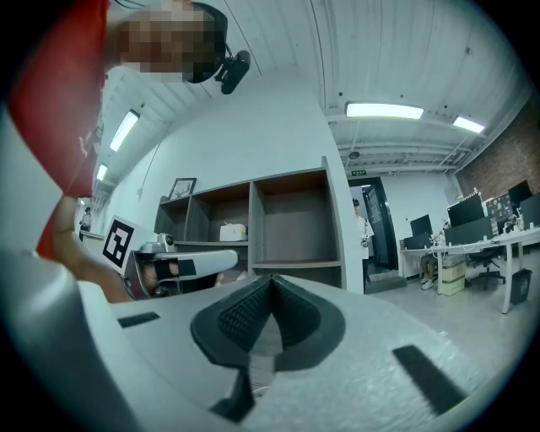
Q1. In this image, is the spot at pixel column 373, row 170 over 1 m away from the camera?
A1. Yes

Q2. In this image, is the spot at pixel column 215, row 262 over 0.065 m away from the camera?
A2. Yes

Q3. In this image, is the spot at pixel column 375, row 215 over 1 m away from the camera?
A3. Yes

